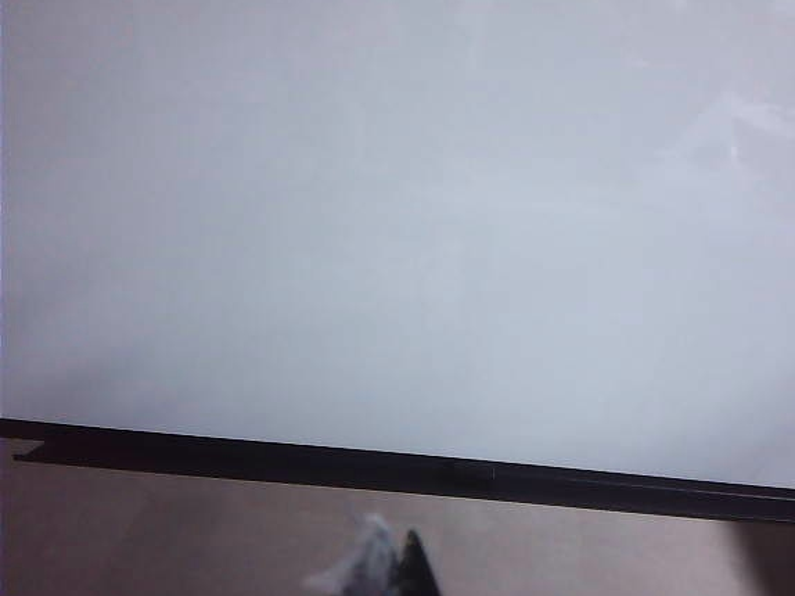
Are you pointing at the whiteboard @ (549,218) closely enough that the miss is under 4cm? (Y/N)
N.
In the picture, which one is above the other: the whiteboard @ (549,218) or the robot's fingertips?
The whiteboard @ (549,218).
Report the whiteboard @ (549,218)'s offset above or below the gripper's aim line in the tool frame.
0.07m down.
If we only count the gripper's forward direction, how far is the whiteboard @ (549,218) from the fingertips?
~0.31m.
